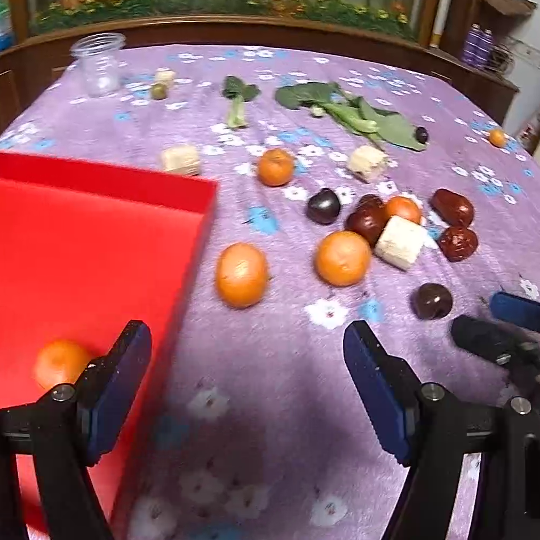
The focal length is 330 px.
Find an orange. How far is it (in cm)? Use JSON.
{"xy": [342, 257], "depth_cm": 19.6}
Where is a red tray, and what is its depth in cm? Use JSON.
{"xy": [40, 247], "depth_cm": 20.7}
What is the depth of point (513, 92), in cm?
117.6
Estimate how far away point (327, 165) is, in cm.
31.3
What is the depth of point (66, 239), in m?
0.216
